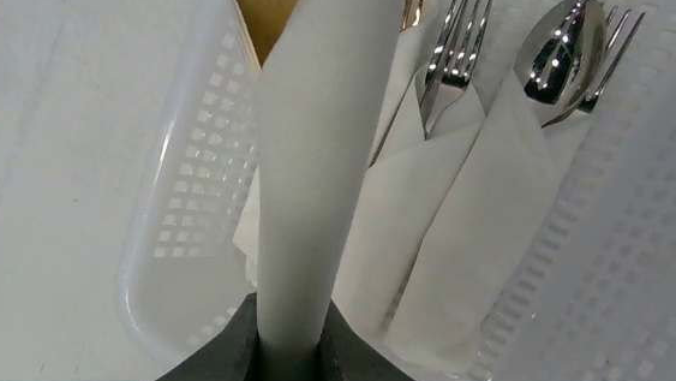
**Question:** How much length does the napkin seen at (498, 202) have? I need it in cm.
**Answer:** 15.7 cm end to end.

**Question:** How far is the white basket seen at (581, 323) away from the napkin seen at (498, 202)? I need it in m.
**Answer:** Around 0.083 m, point to point.

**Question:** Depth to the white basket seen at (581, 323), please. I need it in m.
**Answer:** The depth is 0.265 m.

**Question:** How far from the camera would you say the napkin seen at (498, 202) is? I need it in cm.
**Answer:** I'd estimate 27.3 cm.

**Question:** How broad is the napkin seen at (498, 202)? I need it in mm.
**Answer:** About 55 mm, judging by the image.

